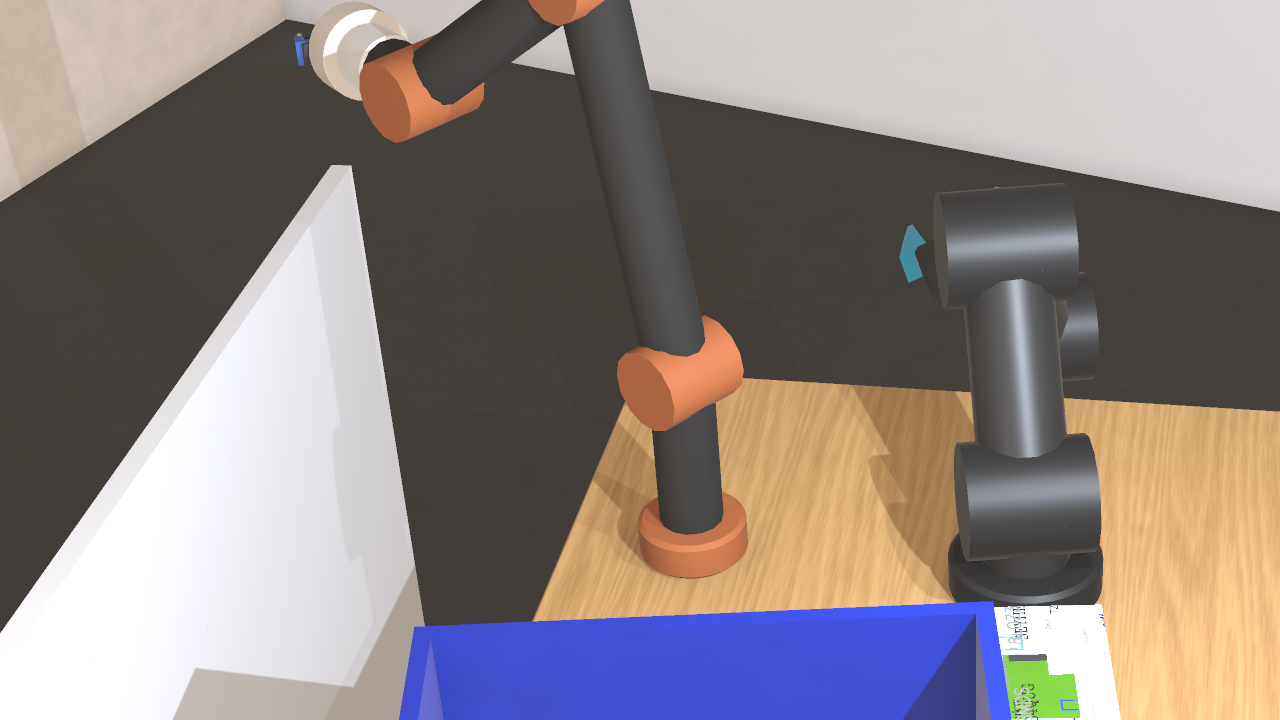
1. For this image, is point column 987, row 593 less than 1.1 m away from the camera?
A: Yes
B: No
B: No
2. As seen in the photo, which lies farther from the camera: point column 647, row 605 or point column 1251, row 374?
A: point column 647, row 605
B: point column 1251, row 374
B: point column 1251, row 374
3. For point column 635, row 199 and point column 387, row 173, whose distance to the camera is larger?
A: point column 387, row 173
B: point column 635, row 199
A: point column 387, row 173
4. distance from camera to point column 1048, row 693?
A: 1.8 m
B: 6.4 m
C: 3.4 m
A: 1.8 m
5. Determine whether point column 683, row 490 is located at a distance greater than 3 m from the camera.
A: Yes
B: No
B: No
6. Distance of point column 1251, row 374 relative to point column 1048, row 693?
A: 1.1 m
B: 2.0 m
C: 0.7 m
B: 2.0 m
